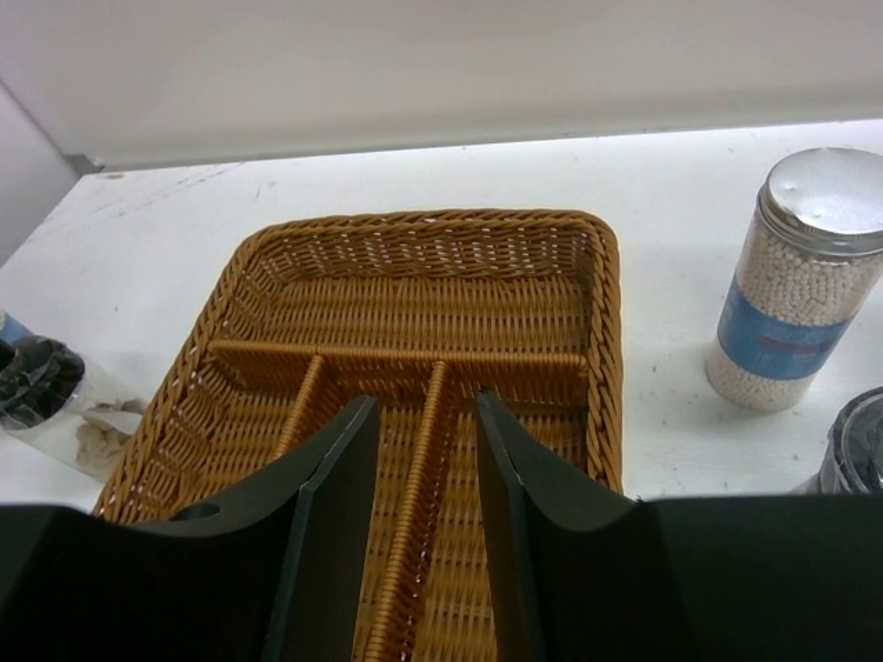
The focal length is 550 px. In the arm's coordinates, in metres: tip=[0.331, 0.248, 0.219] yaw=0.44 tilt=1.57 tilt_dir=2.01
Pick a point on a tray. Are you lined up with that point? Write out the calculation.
Tray: at (418, 309)
Going straight down, the gripper lands at: (515, 596)
Error right in the picture ≈ -0.054 m
Error up in the picture ≈ 0.208 m
Picture right, in the arm's axes = (cos(yaw), sin(yaw)) = (cos(0.44), sin(0.44)) = (0.905, 0.426)
Picture up, in the arm's axes = (-sin(yaw), cos(yaw)) = (-0.426, 0.905)
Move = error right × picture right + error up × picture up = -0.054 × (0.905, 0.426) + 0.208 × (-0.426, 0.905) = (-0.137, 0.165) m
Goal = tip + move = (0.331, 0.248) + (-0.137, 0.165) = (0.194, 0.413) m
Distance to move = √((-0.137)² + 0.165²) = 0.214 m
Lined up (within 0.02 m)? 0.214 ≥ 0.02, so no
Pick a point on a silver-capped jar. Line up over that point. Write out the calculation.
Silver-capped jar: at (810, 262)
Going straight down, the gripper lands at: (515, 596)
Error right in the picture ≈ 0.154 m
Error up in the picture ≈ 0.092 m
Picture right, in the arm's axes = (cos(yaw), sin(yaw)) = (cos(0.44), sin(0.44)) = (0.905, 0.426)
Picture up, in the arm's axes = (-sin(yaw), cos(yaw)) = (-0.426, 0.905)
Move = error right × picture right + error up × picture up = 0.154 × (0.905, 0.426) + 0.092 × (-0.426, 0.905) = (0.100, 0.149) m
Goal = tip + move = (0.331, 0.248) + (0.100, 0.149) = (0.431, 0.397) m
Distance to move = √(0.100² + 0.149²) = 0.179 m
Lined up before the move (within 0.02 m)? 0.179 ≥ 0.02, so no
